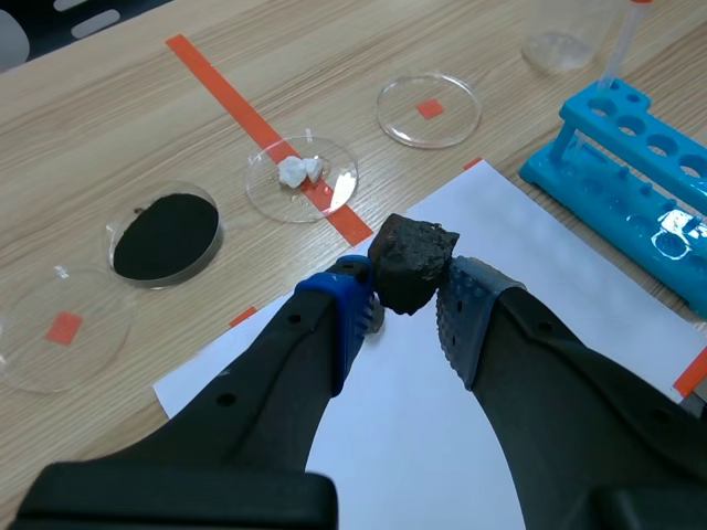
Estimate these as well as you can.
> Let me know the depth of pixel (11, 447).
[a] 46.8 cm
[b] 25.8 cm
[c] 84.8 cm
[b] 25.8 cm
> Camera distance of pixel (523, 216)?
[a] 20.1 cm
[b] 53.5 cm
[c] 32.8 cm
[c] 32.8 cm
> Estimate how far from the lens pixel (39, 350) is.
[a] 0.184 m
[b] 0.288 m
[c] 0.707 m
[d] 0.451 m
[b] 0.288 m
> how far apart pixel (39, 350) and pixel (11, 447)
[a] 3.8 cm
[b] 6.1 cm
[b] 6.1 cm
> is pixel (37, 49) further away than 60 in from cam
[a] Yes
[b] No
[b] No
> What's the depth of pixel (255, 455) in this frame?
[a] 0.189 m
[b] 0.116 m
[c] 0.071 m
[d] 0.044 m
[c] 0.071 m
